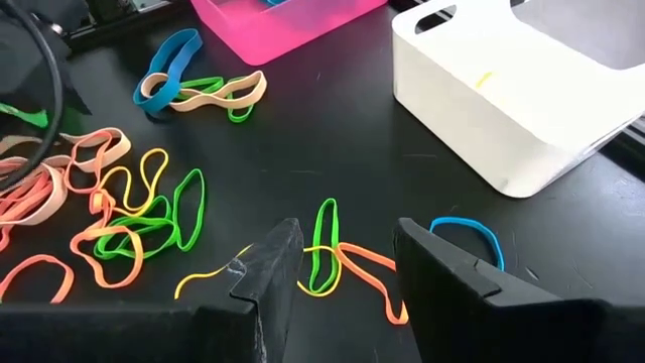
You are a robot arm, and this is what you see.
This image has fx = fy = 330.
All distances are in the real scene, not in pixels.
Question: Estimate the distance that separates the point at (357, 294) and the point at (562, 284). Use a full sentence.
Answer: The point at (357, 294) and the point at (562, 284) sit about 6.0 inches from each other.

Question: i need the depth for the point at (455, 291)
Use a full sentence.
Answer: The estimated depth of the point at (455, 291) from the camera is 2.6 inches.

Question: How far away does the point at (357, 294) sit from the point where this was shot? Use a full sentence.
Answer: The depth of the point at (357, 294) is 9.7 inches.

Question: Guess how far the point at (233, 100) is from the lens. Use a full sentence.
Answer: The distance from the camera to the point at (233, 100) is 14.1 inches.

